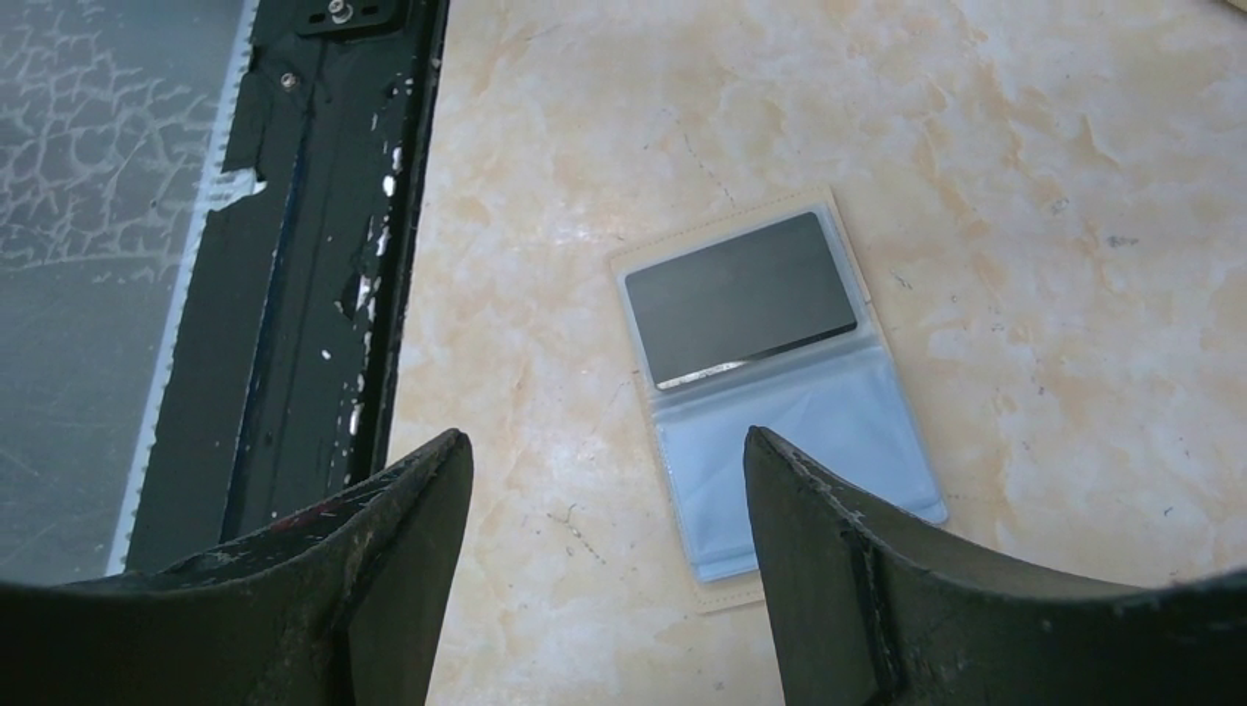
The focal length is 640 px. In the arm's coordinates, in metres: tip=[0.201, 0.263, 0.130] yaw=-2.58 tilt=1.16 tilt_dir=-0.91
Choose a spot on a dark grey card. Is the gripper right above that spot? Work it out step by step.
Dark grey card: pixel (741, 300)
Where the gripper would land: (671, 485)
Error right in the image ~ 0.032 m
Error up in the image ~ 0.075 m
Image right, in the arm's axes = (cos(yaw), sin(yaw)) = (cos(-2.58), sin(-2.58)) = (-0.846, -0.533)
Image up, in the arm's axes = (-sin(yaw), cos(yaw)) = (0.533, -0.846)
Move = error right * image right + error up * image up = 0.032 * (-0.846, -0.533) + 0.075 * (0.533, -0.846) = (0.013, -0.081) m
Goal = tip + move = (0.201, 0.263) + (0.013, -0.081) = (0.214, 0.182) m
Distance to move = sqrt(0.013**2 + (-0.081)**2) = 0.082 m
Lined up (within 0.02 m)? 0.082 >= 0.02, so no
